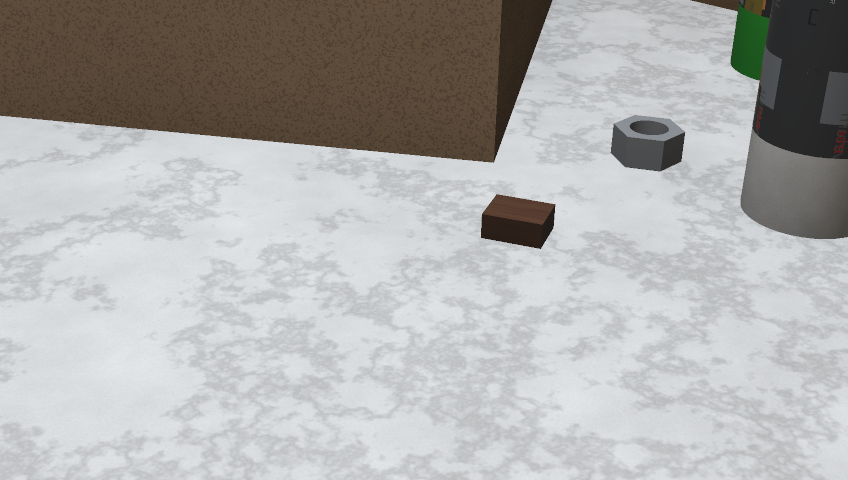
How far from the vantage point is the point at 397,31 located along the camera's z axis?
1.869ft

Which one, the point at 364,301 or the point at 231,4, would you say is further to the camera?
the point at 231,4

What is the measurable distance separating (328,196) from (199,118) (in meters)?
0.106

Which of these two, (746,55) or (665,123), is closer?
(665,123)

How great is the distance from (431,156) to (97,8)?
0.191 metres

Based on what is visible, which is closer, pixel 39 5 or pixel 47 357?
pixel 47 357

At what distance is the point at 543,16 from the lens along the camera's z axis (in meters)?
0.799

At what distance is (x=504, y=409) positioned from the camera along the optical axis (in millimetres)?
401

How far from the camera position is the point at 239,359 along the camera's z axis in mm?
427

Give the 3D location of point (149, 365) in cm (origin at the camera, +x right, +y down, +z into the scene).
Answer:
(-10.2, 4.6, 42.2)

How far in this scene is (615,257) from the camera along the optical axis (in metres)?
0.503

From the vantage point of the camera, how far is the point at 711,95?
2.251 ft

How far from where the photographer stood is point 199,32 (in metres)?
0.591

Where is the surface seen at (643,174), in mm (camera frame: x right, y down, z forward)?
(112, -33, 582)

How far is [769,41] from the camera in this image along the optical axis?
50.9 cm

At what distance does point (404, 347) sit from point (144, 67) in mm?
259

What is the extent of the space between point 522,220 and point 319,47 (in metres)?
0.152
